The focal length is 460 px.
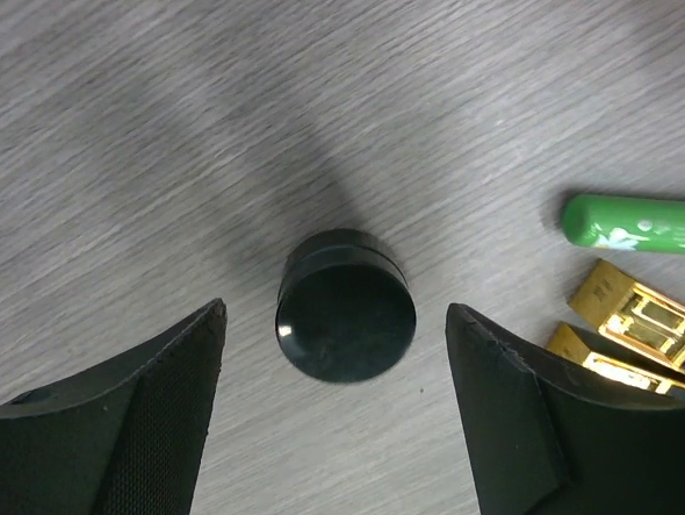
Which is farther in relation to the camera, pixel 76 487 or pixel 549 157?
pixel 549 157

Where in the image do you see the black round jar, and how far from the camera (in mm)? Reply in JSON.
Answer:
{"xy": [347, 327], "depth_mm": 143}

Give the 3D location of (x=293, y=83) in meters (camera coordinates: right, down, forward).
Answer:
(-0.016, -0.056, 0.146)

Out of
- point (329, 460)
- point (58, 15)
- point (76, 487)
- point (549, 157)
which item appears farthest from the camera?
point (329, 460)

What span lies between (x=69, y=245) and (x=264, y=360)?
0.083 m

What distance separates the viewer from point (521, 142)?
6.17 inches

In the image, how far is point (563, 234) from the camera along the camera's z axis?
0.170 meters

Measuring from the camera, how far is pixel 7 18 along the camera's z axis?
13.6cm

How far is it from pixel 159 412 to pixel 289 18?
0.383 ft

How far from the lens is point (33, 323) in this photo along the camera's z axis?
6.85 inches

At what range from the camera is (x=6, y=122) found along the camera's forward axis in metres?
0.147

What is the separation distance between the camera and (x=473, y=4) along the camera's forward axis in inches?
5.50

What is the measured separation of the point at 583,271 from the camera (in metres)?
0.177

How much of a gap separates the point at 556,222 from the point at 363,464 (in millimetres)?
134

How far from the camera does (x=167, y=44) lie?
141mm

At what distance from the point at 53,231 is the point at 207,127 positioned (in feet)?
0.221

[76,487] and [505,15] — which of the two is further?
[505,15]

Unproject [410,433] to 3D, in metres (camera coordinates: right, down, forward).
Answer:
(0.030, 0.078, 0.202)
